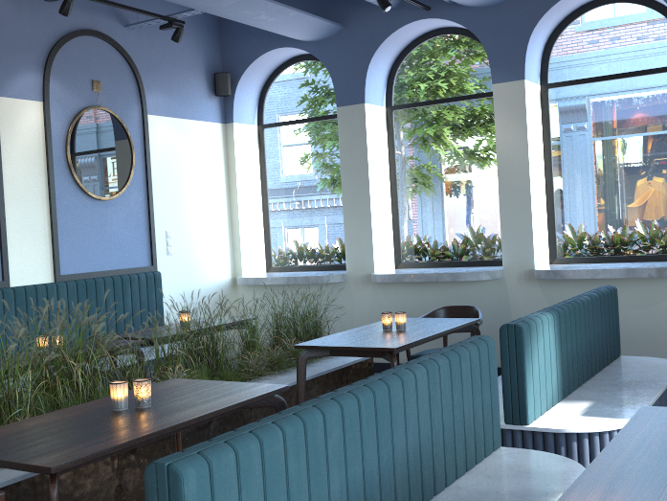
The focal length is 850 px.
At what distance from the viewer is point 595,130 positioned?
7.88 m

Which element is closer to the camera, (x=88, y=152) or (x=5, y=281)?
(x=5, y=281)

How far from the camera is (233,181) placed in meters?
9.27

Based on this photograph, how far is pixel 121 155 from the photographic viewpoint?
25.6ft

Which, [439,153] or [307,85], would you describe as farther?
[307,85]

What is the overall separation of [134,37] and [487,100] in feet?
11.4

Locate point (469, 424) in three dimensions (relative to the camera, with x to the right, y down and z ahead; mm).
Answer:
(552, 711, 3514)

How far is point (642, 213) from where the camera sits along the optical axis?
7728 mm

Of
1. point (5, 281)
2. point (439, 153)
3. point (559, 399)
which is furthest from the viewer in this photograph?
point (439, 153)

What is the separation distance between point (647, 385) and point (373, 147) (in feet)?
13.8

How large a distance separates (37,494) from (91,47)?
4.87m

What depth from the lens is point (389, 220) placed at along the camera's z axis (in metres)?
8.84

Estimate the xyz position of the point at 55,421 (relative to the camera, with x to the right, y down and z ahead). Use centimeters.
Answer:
(-113, 69, 339)

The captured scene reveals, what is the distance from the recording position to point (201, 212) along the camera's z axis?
29.1 feet

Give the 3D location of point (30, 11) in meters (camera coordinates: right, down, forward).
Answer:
(-2.54, -2.00, 6.94)

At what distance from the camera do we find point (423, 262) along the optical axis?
875cm

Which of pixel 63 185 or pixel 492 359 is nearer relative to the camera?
pixel 492 359

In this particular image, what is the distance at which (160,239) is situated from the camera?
8270 millimetres

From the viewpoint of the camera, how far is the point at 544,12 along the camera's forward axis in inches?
297

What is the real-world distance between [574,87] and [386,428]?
5.87 metres

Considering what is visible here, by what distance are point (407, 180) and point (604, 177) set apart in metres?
1.93

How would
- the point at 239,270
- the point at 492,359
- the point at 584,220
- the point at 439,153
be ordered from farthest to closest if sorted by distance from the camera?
1. the point at 239,270
2. the point at 439,153
3. the point at 584,220
4. the point at 492,359

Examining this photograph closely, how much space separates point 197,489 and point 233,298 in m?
7.37
